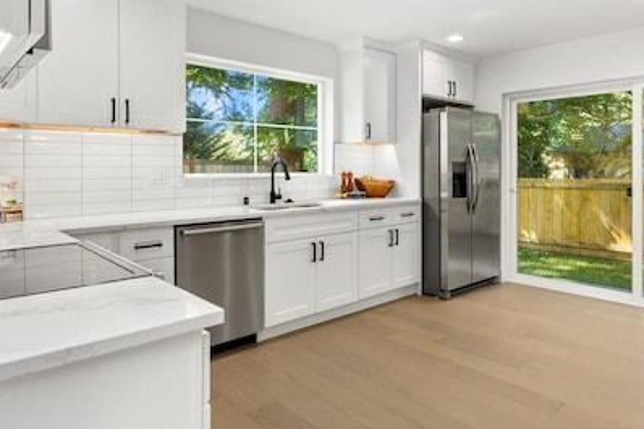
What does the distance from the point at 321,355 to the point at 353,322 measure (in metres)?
0.66

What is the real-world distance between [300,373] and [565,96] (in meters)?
3.51

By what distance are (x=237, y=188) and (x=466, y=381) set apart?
7.13 ft

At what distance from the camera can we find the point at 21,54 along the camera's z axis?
1.05m

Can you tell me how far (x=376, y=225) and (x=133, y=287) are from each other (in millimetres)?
2914

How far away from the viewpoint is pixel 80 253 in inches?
65.0

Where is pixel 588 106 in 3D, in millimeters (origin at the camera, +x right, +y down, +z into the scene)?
(2488, -1012, 4066)

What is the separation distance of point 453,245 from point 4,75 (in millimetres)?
3629

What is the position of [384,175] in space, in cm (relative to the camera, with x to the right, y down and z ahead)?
(63, -40, 457)

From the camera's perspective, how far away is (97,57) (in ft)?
8.97

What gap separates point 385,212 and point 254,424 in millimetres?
2188

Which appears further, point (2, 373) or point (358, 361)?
point (358, 361)

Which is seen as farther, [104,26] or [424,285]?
[424,285]

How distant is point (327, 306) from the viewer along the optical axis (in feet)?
11.8

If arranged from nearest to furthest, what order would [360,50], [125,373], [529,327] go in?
[125,373] < [529,327] < [360,50]

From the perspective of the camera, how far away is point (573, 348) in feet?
9.75

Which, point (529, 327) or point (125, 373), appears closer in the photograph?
point (125, 373)

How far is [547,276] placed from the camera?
4552mm

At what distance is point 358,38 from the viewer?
4015 millimetres

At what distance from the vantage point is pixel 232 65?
12.0ft

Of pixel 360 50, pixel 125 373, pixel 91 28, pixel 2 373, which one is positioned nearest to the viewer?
pixel 2 373

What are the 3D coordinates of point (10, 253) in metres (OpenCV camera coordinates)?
(-1.05, 0.12, 1.69)

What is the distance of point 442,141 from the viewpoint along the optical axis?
4113 mm
